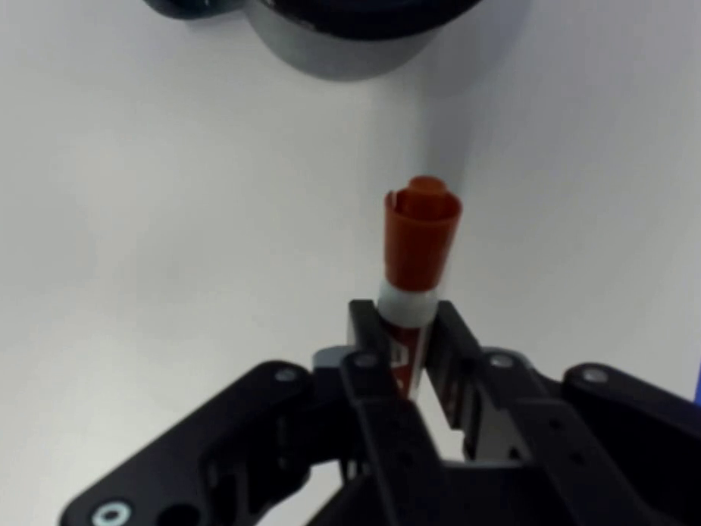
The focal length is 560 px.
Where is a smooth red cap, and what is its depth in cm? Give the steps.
Position in the image: (424, 209)
Opposite edges: (422, 291), (424, 176)
Size in the image = √((424 − 422)² + (291 − 176)²) = 115 px
Real size ≈ 3.0 cm
Distance from the camera = focal length × real size ÷ size in the image = 560 × 3.0 ÷ 115 = 14.6 cm
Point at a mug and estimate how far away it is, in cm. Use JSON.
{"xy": [329, 25], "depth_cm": 16.1}
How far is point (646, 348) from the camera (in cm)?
27.4
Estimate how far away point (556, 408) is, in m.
0.101
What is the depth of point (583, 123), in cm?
25.7
